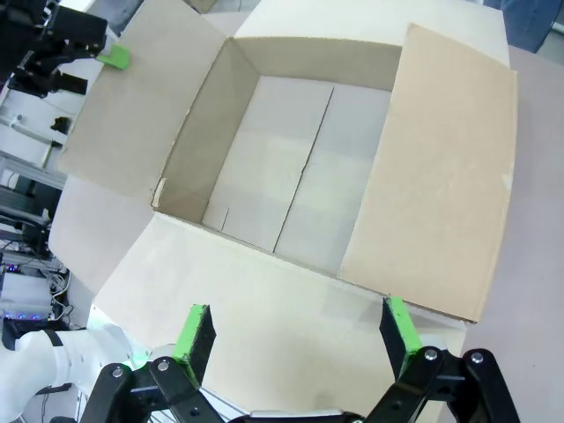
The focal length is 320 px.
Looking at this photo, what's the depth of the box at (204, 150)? around 0.403 meters
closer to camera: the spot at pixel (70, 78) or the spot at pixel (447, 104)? the spot at pixel (447, 104)
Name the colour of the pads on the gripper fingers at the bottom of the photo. The pads are bright green.
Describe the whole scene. An open, empty cardboard box sits on a pale surface with its flaps spread out. Black gripper fingers reach in from the bottom edge, and another black gripper is visible at the top left. Cables and equipment can be seen along the left side.
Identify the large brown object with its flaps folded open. It is an open cardboard box.
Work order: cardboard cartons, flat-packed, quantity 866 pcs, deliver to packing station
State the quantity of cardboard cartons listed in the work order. The work order lists 866 pcs.
